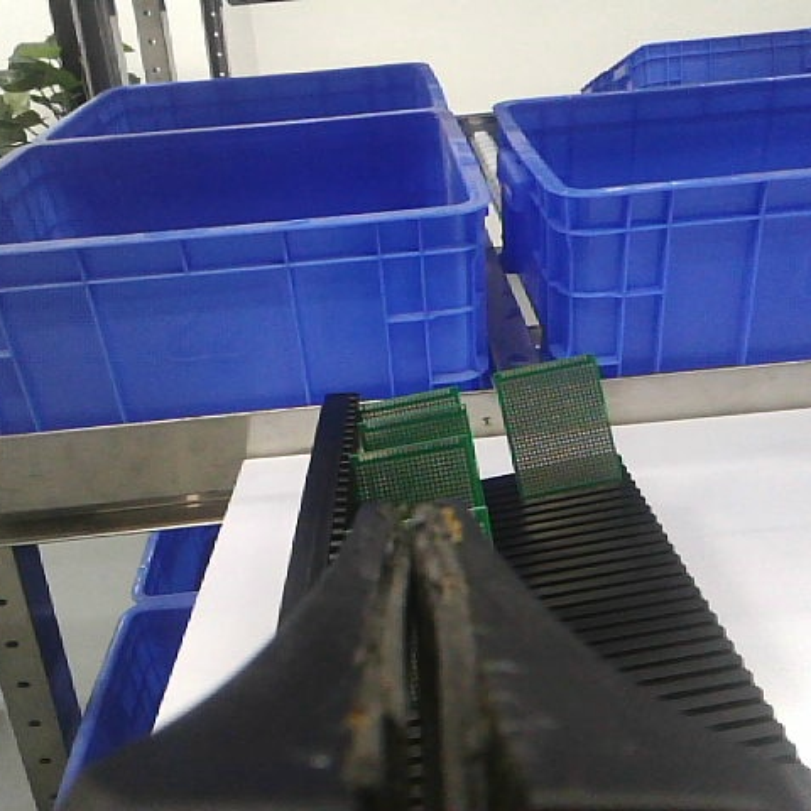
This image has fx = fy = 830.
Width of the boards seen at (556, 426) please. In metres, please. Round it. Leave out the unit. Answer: 0.06
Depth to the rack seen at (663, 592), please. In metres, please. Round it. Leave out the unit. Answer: 0.38
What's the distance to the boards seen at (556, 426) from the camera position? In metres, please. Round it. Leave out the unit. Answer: 0.48
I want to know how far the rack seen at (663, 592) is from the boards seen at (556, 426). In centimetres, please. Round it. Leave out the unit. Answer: 12
